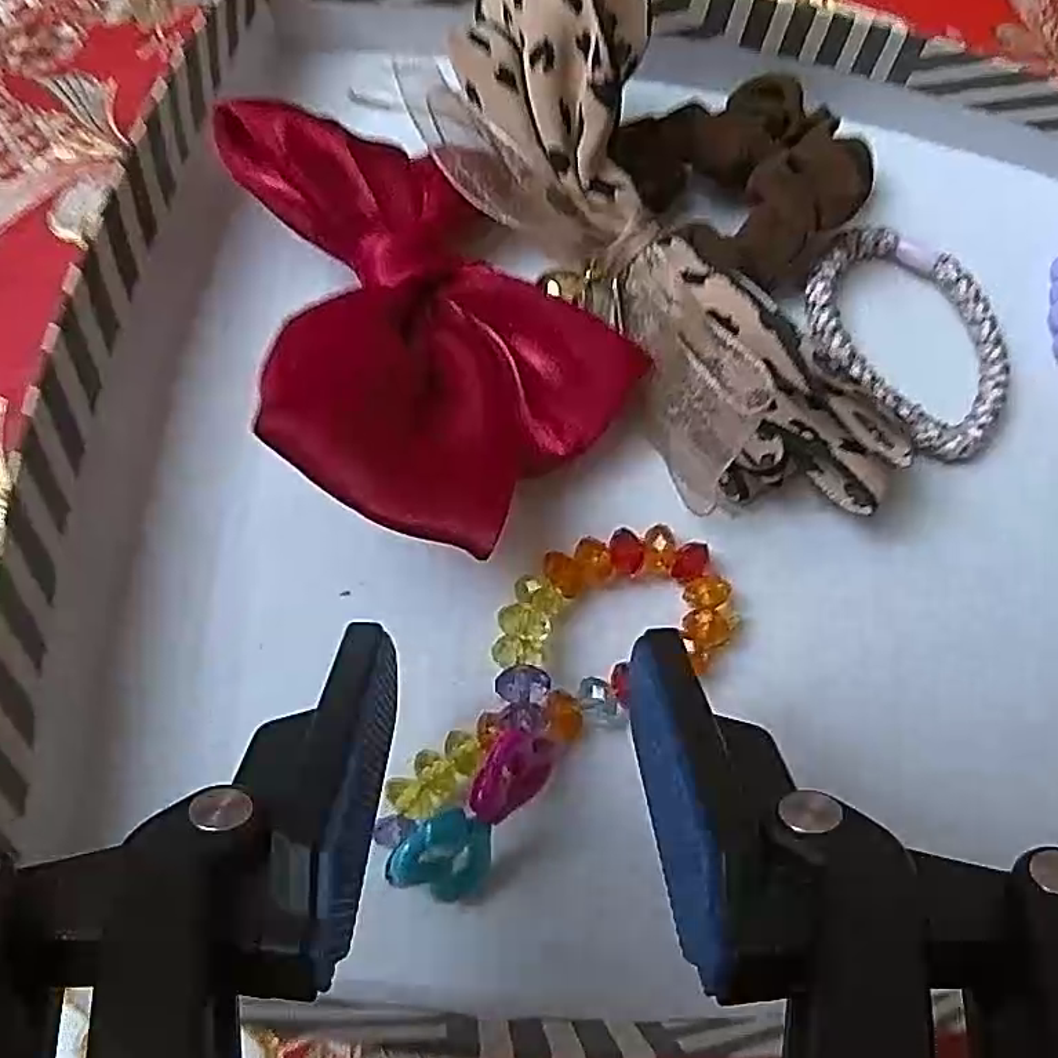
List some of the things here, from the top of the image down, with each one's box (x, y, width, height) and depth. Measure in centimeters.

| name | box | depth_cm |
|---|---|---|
| brown scrunchie | [610, 73, 263, 217] | 17.9 |
| red satin bow | [212, 101, 438, 458] | 14.7 |
| gray braided hair tie | [804, 228, 204, 235] | 18.3 |
| colorful beaded bracelet | [374, 524, 364, 377] | 12.6 |

